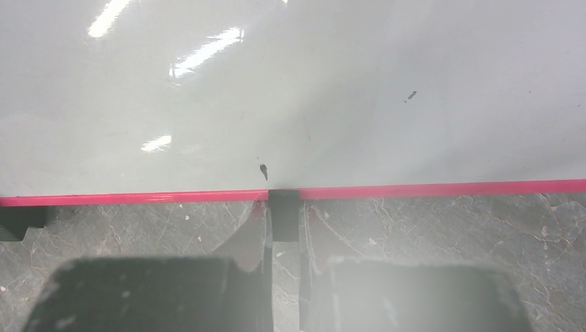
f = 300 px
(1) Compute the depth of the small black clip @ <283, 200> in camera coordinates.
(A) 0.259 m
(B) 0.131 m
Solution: (B)
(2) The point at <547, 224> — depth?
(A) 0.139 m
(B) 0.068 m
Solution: (A)
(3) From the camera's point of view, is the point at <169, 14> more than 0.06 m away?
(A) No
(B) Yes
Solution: (B)
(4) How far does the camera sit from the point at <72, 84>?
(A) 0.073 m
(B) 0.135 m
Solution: (B)
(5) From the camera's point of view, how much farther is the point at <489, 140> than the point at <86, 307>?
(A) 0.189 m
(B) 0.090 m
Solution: (B)
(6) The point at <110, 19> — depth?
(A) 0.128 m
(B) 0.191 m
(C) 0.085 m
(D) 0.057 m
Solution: (A)
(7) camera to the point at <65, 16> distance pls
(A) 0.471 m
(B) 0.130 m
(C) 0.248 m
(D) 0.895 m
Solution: (B)
